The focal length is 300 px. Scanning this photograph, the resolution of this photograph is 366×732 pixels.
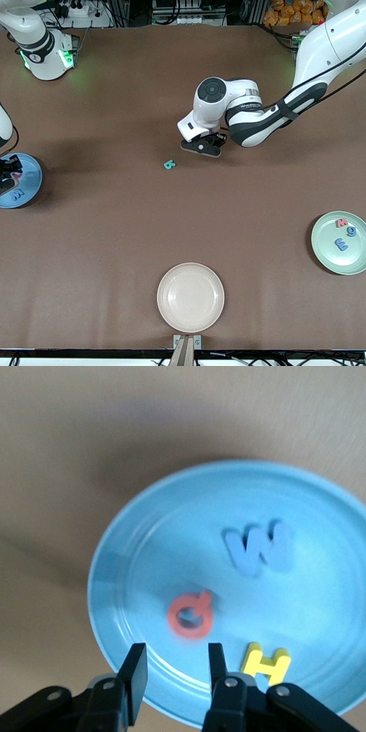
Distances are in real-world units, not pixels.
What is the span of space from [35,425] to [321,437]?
17.1 cm

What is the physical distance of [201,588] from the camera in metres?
0.196

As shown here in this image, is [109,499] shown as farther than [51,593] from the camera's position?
No

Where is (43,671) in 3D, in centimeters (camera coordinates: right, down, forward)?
(-12.1, 10.7, 26.0)

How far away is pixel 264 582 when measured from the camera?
0.612 feet

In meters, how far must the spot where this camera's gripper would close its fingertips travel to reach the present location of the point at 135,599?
0.056

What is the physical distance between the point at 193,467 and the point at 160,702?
0.560 feet

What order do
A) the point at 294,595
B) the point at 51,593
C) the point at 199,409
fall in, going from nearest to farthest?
the point at 199,409
the point at 294,595
the point at 51,593

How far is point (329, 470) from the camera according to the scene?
0.164 metres

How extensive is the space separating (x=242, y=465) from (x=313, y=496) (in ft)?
0.141

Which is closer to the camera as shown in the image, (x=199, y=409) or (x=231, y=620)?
(x=199, y=409)

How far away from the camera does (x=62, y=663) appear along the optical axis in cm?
25.2

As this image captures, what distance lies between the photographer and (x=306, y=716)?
0.092 m

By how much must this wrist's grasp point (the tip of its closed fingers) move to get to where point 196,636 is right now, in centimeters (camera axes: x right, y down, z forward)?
(1.3, 0.1, 4.4)

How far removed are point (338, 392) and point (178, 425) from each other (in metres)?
0.087

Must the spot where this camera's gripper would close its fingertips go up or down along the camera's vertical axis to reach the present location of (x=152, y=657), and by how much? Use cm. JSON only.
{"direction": "down", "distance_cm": 2.0}

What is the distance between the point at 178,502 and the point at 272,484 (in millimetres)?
54

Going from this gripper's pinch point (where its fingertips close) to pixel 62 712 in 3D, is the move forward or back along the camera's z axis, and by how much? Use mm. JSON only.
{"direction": "back", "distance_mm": 58}

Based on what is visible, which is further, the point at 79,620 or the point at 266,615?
the point at 79,620

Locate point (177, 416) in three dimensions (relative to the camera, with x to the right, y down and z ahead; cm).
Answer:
(-0.3, -7.6, 16.9)

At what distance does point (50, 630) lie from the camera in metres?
0.242

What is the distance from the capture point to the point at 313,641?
0.633 ft

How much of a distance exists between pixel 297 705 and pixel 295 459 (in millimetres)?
127

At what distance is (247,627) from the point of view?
199 mm

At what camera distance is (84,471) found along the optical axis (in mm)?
190

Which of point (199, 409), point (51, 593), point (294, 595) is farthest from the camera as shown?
point (51, 593)

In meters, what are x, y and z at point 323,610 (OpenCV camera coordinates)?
(0.091, 0.040, 0.185)
